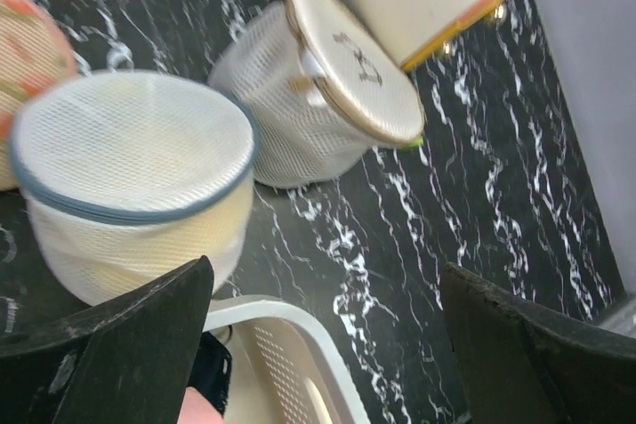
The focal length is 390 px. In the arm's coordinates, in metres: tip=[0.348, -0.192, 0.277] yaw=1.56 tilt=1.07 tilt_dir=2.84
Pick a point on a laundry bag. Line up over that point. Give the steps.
Laundry bag: pixel (134, 142)
Spot straight below the gripper: (207, 266)
Error right in the image ≈ -0.070 m
Error up in the image ≈ 0.079 m
Image right, in the arm's axes = (cos(yaw), sin(yaw)) = (cos(1.56), sin(1.56)) = (0.011, 1.000)
Image up, in the arm's axes = (-sin(yaw), cos(yaw)) = (-1.000, 0.011)
Move = error right × image right + error up × image up = -0.070 × (0.011, 1.000) + 0.079 × (-1.000, 0.011) = (-0.080, -0.069) m
Goal = tip + move = (0.348, -0.192) + (-0.080, -0.069) = (0.268, -0.261) m
Distance to move = √((-0.080)² + (-0.069)²) = 0.106 m
Already lined up (within 0.02 m)? 0.106 ≥ 0.02, so no
